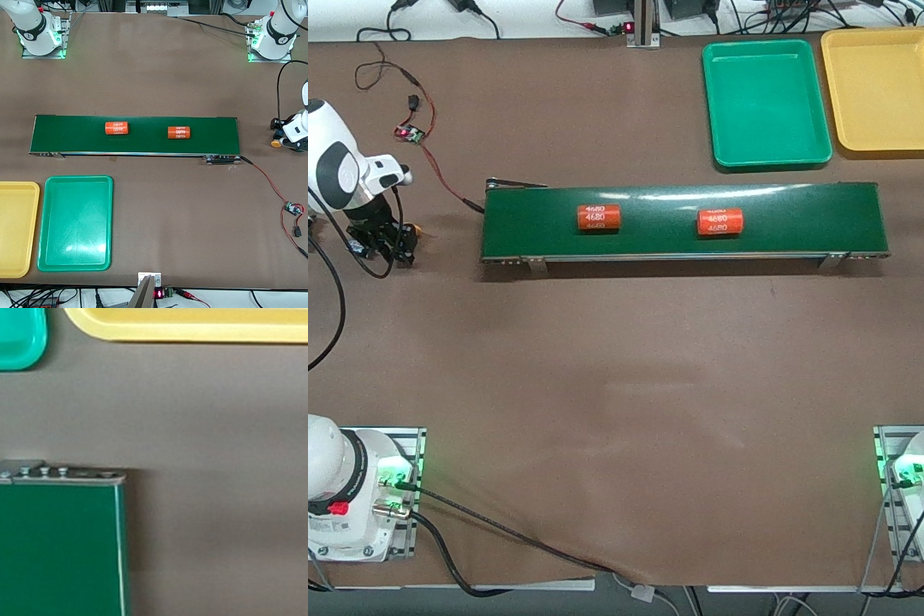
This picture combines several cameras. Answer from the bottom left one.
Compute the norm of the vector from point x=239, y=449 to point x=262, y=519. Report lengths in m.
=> The estimated distance from point x=262, y=519 to point x=239, y=449 is 0.065 m.
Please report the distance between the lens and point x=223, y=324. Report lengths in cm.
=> The distance from the camera to point x=223, y=324 is 47.7 cm.
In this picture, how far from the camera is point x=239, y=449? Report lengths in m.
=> Point x=239, y=449 lies at roughly 0.516 m from the camera.
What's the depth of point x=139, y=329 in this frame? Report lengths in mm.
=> Relative to the camera, point x=139, y=329 sits at a depth of 489 mm.
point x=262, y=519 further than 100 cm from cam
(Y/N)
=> N
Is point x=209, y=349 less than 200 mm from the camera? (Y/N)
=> N
